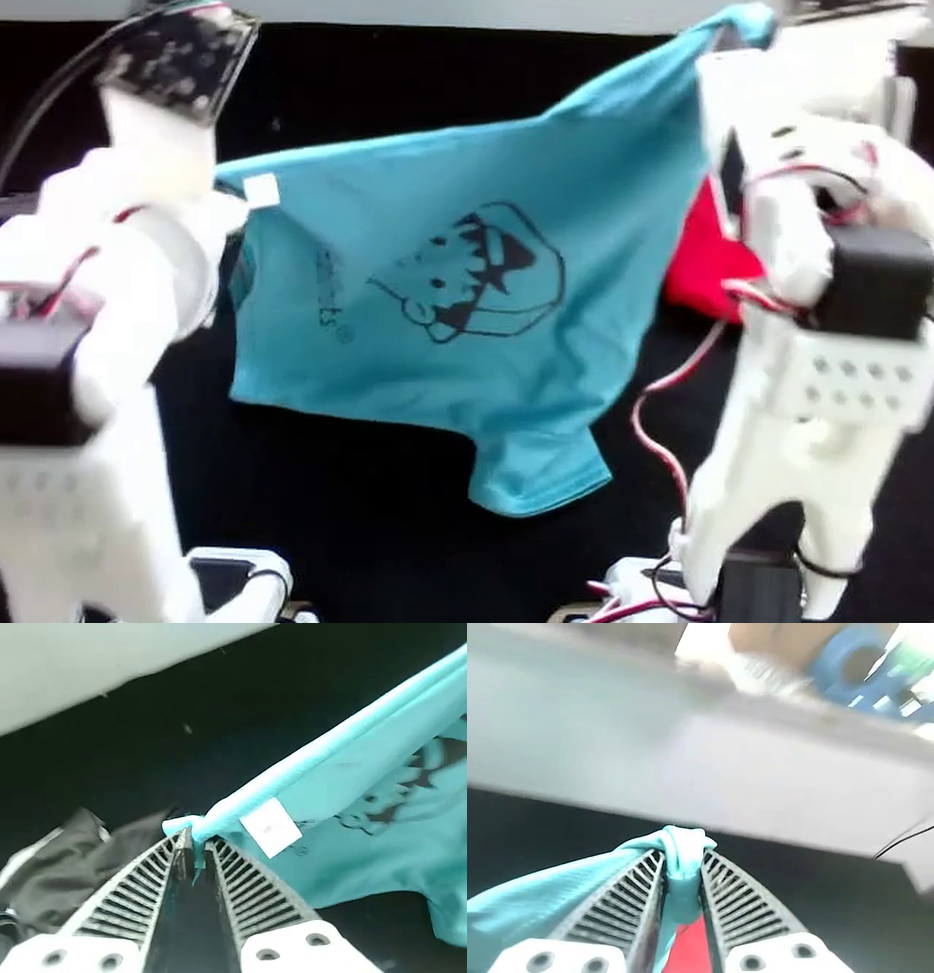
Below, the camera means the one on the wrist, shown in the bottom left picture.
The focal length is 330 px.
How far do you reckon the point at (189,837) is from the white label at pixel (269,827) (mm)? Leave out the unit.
32
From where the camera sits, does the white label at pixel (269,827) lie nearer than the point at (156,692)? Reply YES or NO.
YES
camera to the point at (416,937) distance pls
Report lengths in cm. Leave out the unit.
29.4
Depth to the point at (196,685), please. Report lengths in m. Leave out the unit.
0.497
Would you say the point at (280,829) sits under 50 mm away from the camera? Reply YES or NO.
NO
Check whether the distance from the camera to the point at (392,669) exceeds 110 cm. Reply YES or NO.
NO
